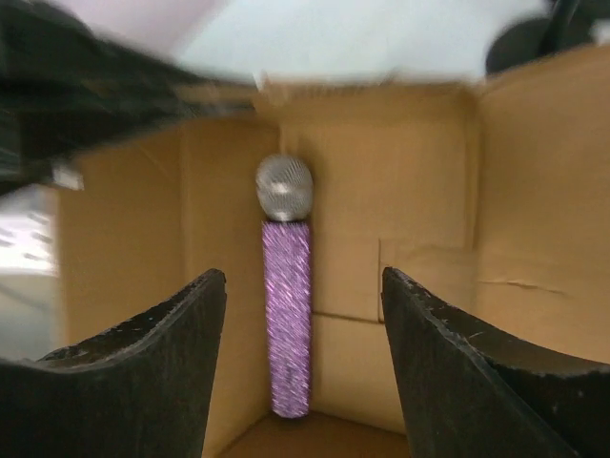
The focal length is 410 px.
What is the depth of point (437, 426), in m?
0.09
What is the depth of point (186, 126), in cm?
30.9
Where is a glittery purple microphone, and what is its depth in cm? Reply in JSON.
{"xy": [282, 174], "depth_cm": 36.2}
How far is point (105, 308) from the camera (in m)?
0.25
